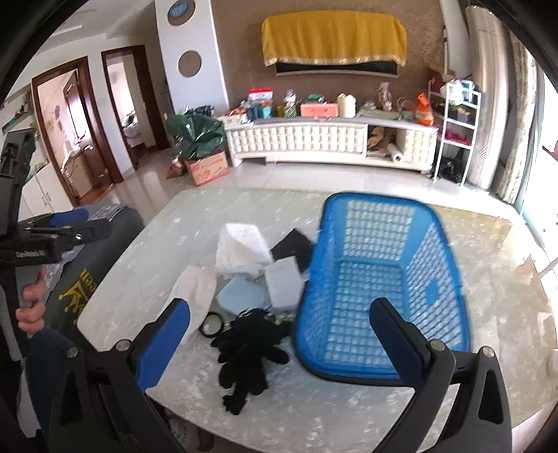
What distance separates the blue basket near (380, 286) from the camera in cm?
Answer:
30 cm
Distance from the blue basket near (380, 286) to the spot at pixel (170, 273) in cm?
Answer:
38 cm
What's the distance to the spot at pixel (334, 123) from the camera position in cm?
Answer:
131 cm
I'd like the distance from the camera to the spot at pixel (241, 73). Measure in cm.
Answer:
145 cm
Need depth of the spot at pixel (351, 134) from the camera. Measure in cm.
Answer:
135 cm
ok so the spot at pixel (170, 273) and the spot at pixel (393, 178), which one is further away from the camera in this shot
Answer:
the spot at pixel (393, 178)
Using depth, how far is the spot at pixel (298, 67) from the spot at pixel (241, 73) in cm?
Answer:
52 cm
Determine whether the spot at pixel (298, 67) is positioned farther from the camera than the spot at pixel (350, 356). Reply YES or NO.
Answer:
YES
